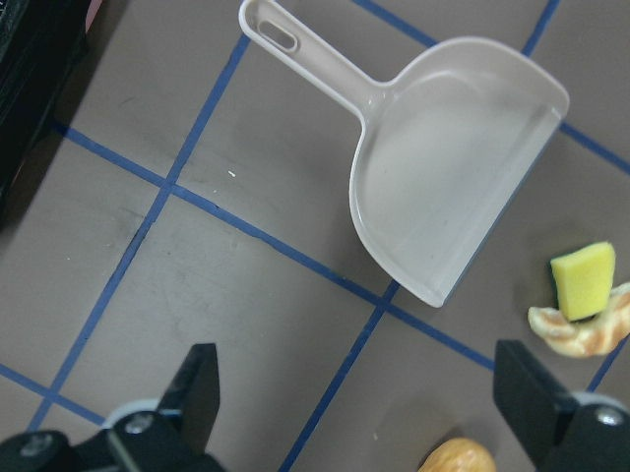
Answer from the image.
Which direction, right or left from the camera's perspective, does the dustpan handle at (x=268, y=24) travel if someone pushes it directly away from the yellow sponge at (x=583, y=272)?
Left
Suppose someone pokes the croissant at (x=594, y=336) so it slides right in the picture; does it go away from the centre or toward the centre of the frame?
Away from the centre
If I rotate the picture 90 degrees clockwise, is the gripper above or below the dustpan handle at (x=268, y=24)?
Below
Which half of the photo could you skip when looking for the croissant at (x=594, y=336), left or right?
Left
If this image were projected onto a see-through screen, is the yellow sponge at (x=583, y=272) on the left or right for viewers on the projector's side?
Right
